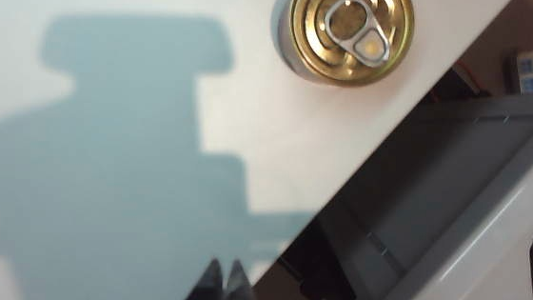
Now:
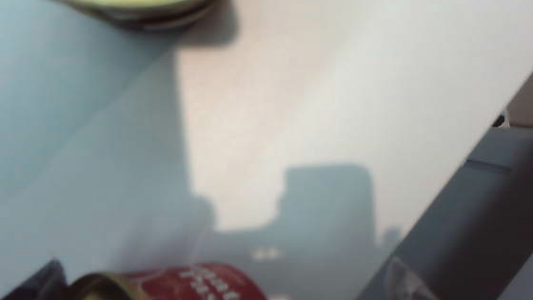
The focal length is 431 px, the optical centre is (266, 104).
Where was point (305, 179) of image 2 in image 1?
hidden
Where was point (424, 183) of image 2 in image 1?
[478, 16]
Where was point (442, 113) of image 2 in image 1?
out of view
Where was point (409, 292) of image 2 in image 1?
on the gripper
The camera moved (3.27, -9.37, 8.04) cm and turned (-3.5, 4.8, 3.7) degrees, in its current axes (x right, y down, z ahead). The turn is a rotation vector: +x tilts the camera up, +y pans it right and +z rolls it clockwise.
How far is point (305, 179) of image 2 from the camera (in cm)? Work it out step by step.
In image 1: hidden, so can't triangulate
Estimated depth ≈ 14.2 cm
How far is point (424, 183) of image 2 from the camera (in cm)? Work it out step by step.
In image 1: (478, 16)
Lens distortion: small
Corrected for the turn = (478, 16) rotated by (3.5, -4.8, -3.7) degrees = (431, -20)
Disparity in y = -20 − 183 = -203 px
Pixels from centre = -20 − 104 = -124 px
Depth = (focal length × move down − pixels from centre × move ahead) ÷ disparity = (431 × (-9.37) − (-124) × 8.04) ÷ (-203) = (-4038.47 − (-996.96)) ÷ (-203) = -3041.51 ÷ (-203) = 15.0 cm
